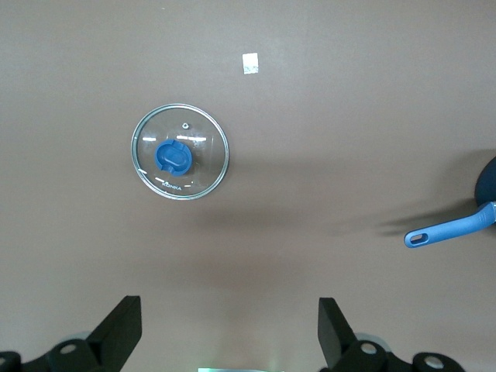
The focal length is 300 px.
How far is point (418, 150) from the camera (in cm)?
53.2
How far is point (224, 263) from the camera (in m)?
0.596
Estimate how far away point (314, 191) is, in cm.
55.3
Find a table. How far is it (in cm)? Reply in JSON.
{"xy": [229, 309], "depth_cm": 62.5}
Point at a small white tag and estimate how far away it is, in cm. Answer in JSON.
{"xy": [250, 63], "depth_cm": 49.5}
